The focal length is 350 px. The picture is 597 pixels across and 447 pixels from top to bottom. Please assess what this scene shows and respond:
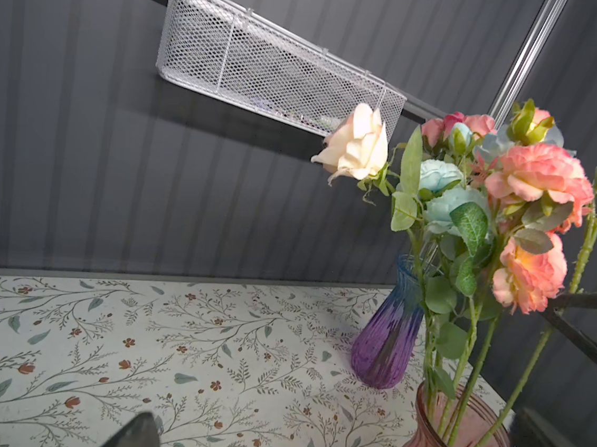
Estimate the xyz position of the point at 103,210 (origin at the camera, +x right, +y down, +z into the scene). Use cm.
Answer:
(-32.9, -2.0, 64.6)

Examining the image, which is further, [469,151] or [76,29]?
[76,29]

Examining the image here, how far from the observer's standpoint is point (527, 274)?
10.04 inches

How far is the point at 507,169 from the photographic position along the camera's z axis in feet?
0.889

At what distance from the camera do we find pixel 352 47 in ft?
2.202

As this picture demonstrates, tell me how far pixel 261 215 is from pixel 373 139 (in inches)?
19.59

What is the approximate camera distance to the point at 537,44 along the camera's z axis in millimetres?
803

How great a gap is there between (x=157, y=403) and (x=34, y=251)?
345 mm

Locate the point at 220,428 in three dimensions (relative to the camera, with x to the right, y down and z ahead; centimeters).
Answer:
(-10.0, 25.5, 48.0)

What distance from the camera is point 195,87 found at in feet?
1.590

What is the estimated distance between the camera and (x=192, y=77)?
1.568ft

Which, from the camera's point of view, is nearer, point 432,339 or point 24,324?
point 432,339

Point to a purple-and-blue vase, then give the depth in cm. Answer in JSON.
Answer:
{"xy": [386, 344], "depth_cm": 61.4}

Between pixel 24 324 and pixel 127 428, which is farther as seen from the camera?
pixel 24 324

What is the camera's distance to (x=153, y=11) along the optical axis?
1.778ft

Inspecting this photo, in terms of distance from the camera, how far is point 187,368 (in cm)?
54.4

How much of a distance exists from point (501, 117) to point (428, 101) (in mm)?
235

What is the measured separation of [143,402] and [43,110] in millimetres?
410
